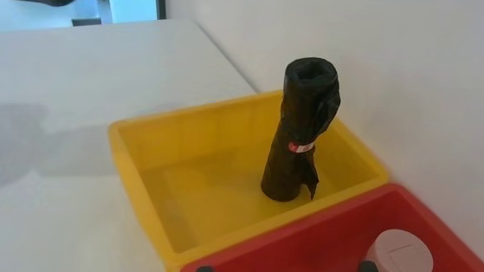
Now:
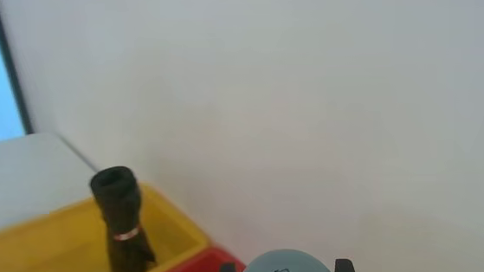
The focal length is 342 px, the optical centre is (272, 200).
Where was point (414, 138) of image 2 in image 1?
out of view
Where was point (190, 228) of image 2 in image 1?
[365, 154]
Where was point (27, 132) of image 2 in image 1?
[161, 17]
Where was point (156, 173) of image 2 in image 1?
hidden
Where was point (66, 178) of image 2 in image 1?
[208, 72]
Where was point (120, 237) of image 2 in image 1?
[296, 149]
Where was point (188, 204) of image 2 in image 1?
[368, 124]
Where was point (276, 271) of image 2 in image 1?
moved
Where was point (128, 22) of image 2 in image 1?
out of view
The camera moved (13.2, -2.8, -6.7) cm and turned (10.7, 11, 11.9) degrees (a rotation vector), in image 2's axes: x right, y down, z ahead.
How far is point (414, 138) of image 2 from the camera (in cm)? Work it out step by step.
Same point in image 1: out of view, so can't triangulate
Depth ~ 22.4 cm
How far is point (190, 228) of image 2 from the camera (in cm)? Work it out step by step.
Same point in image 1: (365, 154)
Lens distortion: small
With the camera's turn undone = (365, 154) rotated by (-10.7, -11, -11.9) degrees = (292, 208)
Parallax in x = 292 - 190 = 102 px
Pixels from centre = 292 - 272 = 20 px
Depth = (focal length * move right - pixels from centre * move ahead) / parallax = (342 * 13.2 - 20 * (-6.7)) / 102 = (4514.4 - (-134)) / 102 = 4648.4 / 102 = 45.6 cm
